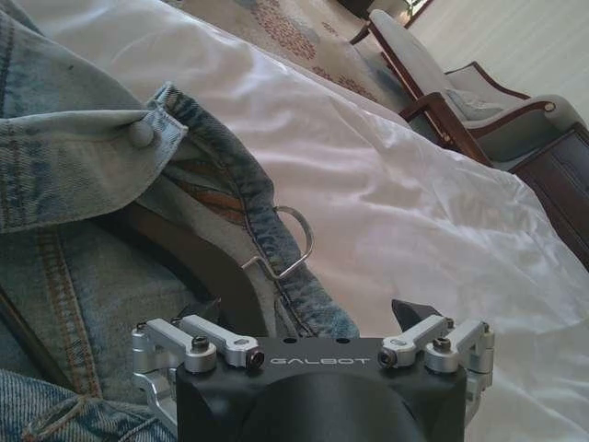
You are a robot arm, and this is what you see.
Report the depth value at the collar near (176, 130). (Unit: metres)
Somewhere near 0.231 metres.

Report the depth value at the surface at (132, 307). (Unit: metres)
Somewhere near 0.215 metres.

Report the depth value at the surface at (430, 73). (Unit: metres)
Somewhere near 2.811 metres.

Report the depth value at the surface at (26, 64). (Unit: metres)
Somewhere near 0.197 metres.

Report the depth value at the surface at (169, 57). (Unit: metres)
Somewhere near 0.356 metres.

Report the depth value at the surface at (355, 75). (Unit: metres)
Somewhere near 2.890 metres.

